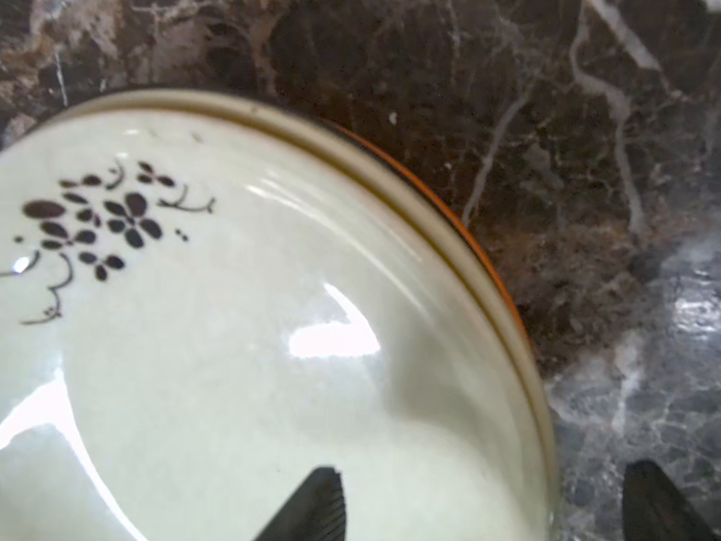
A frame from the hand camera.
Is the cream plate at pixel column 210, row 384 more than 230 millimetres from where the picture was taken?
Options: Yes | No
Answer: No
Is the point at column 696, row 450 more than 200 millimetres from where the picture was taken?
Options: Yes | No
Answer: No
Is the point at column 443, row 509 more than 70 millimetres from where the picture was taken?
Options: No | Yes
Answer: Yes
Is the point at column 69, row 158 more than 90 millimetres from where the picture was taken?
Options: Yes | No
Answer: Yes
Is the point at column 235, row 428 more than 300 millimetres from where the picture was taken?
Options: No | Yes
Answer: No
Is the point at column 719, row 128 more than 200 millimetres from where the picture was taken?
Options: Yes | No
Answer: No
